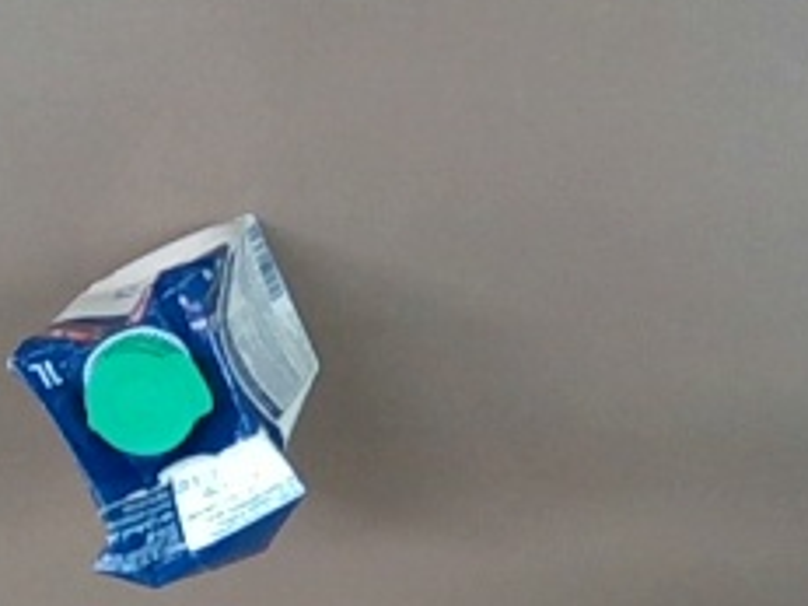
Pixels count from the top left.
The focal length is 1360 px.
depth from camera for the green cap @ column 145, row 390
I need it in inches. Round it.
15 inches.
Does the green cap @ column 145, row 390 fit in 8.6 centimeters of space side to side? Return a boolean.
True
